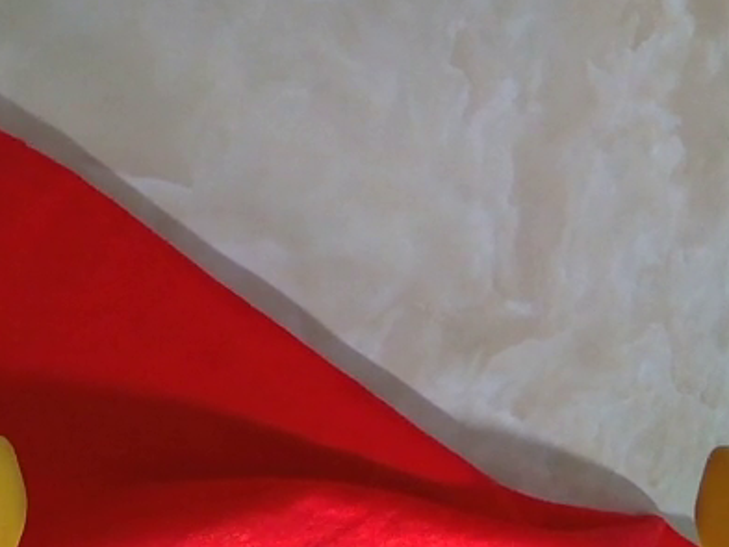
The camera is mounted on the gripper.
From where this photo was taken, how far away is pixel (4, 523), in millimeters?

94 mm

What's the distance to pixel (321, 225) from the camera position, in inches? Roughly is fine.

7 in

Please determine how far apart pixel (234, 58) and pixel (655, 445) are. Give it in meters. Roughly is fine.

0.25 m

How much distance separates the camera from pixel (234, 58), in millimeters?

152 mm

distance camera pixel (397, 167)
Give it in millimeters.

187 mm

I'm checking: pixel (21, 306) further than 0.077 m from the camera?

yes

